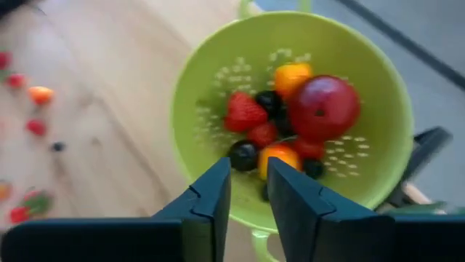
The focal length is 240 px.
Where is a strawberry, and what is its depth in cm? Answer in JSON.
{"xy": [245, 116], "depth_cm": 18.2}
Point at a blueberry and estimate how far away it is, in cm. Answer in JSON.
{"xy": [243, 153], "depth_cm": 18.2}
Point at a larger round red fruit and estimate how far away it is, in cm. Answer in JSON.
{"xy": [323, 105], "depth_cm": 15.2}
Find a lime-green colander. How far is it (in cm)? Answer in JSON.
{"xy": [273, 38], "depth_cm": 18.9}
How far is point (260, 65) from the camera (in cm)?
20.0
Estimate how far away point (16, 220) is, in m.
0.340
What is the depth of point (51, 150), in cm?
38.4
